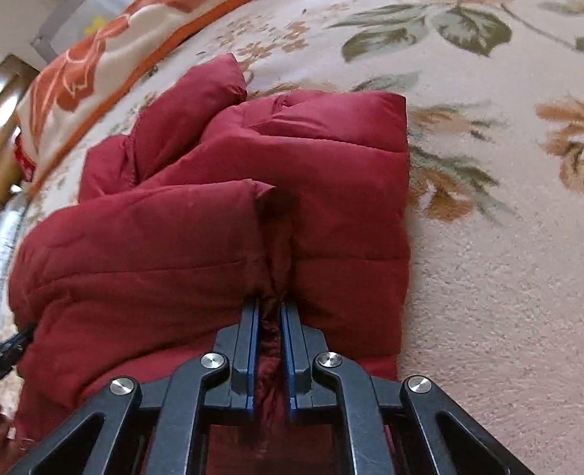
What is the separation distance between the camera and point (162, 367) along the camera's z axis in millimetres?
107

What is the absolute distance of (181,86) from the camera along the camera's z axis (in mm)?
229

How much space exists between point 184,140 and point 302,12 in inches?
10.04

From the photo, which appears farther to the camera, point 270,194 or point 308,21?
point 308,21

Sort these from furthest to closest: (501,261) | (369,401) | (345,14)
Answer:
1. (345,14)
2. (501,261)
3. (369,401)

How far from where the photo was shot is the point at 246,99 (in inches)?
10.35

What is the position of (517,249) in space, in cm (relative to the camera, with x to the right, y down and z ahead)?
(11.0, 0.7, 11.3)

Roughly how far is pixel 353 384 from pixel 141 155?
252 millimetres

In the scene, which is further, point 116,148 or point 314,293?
point 116,148

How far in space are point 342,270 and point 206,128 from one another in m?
0.170

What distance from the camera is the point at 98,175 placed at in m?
0.267

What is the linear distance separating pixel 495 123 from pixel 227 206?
6.50 inches

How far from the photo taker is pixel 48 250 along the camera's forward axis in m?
0.135

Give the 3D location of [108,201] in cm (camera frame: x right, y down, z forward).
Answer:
(-9.4, -1.8, 13.1)

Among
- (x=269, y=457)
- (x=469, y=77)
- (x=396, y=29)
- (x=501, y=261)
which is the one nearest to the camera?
(x=269, y=457)

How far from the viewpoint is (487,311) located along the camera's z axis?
111mm

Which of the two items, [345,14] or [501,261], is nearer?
[501,261]

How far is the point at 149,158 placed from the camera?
23.0 cm

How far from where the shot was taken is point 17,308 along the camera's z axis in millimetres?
147

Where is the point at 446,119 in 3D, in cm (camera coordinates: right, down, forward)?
(10.0, -7.3, 15.9)

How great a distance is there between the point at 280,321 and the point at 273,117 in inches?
3.61

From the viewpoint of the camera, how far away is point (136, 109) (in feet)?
1.421

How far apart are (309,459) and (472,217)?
5.24 inches
